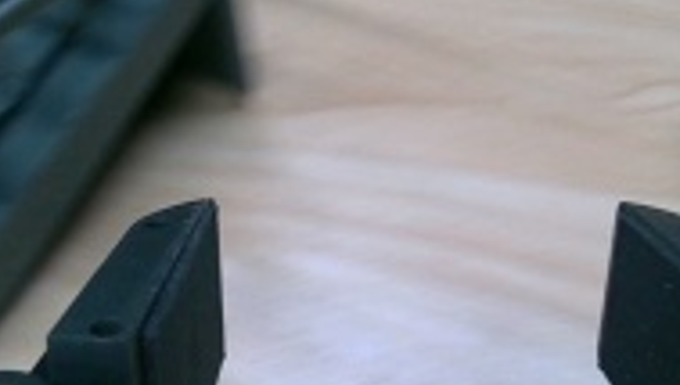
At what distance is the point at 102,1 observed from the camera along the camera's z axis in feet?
0.547

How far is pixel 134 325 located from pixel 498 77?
0.148 m

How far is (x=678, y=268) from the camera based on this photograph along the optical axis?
8.5 cm

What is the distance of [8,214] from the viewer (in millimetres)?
146

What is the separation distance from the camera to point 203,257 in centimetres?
9.4

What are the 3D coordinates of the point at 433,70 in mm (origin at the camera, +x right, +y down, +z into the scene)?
(24, -31, 204)

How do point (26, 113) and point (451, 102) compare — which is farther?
point (451, 102)

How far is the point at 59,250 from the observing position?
0.172 m

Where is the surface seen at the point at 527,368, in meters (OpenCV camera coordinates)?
(0.036, 0.034, 0.148)

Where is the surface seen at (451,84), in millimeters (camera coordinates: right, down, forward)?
(28, -27, 200)

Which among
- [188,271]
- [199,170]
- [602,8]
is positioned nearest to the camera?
[188,271]

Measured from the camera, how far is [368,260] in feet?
0.544

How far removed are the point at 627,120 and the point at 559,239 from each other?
4.2cm

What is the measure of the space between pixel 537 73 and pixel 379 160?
5.0cm

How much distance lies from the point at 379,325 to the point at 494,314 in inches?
0.92

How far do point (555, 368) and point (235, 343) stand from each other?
63 mm

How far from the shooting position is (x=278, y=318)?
6.22 inches

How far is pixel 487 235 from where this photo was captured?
169 mm

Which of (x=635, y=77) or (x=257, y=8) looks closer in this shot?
(x=635, y=77)

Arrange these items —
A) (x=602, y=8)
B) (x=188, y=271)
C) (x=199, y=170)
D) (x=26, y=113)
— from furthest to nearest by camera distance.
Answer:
1. (x=602, y=8)
2. (x=199, y=170)
3. (x=26, y=113)
4. (x=188, y=271)

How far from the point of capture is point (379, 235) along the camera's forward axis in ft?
0.558

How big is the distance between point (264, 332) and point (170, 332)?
0.257 ft

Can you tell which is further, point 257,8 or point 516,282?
point 257,8
